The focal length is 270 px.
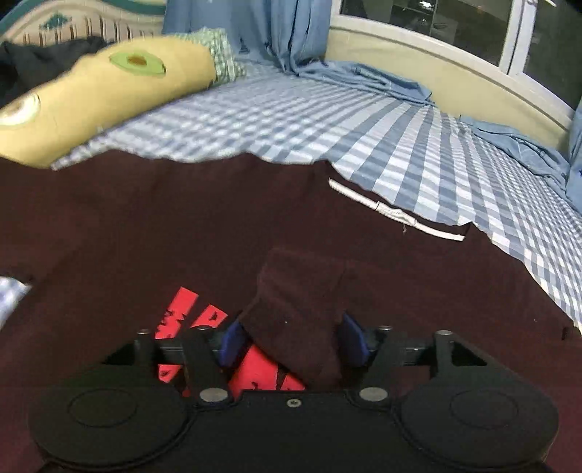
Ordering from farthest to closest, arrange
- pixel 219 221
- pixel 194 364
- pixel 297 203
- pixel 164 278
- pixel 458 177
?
pixel 458 177 > pixel 297 203 > pixel 219 221 > pixel 164 278 > pixel 194 364

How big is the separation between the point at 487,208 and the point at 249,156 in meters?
0.387

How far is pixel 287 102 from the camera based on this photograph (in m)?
0.586

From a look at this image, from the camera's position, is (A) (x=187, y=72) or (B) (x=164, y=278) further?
(A) (x=187, y=72)

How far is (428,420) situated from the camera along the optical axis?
1.70 inches

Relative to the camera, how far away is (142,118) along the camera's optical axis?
0.465 m

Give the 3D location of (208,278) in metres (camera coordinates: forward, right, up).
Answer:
(0.209, -0.069, -0.023)

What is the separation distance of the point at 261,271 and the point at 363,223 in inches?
5.19

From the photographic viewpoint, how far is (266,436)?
0.044 metres

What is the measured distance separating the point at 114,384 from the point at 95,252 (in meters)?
0.202

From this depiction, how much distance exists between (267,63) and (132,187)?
107.5 centimetres

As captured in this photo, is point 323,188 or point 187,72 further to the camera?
point 187,72

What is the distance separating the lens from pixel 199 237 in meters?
0.236

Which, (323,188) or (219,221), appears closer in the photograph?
(219,221)

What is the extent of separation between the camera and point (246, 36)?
38.82 inches

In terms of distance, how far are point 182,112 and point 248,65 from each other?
2.393ft

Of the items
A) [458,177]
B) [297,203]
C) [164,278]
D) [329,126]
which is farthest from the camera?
[329,126]

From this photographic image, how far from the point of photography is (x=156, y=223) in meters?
0.238

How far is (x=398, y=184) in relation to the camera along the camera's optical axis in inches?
14.11

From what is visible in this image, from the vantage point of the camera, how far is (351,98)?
2.356 ft

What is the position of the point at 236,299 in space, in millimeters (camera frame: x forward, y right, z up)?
(199, -44, -37)

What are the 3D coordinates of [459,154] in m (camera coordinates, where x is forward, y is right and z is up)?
(0.531, 0.391, 0.228)

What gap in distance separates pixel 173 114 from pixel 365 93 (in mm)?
664
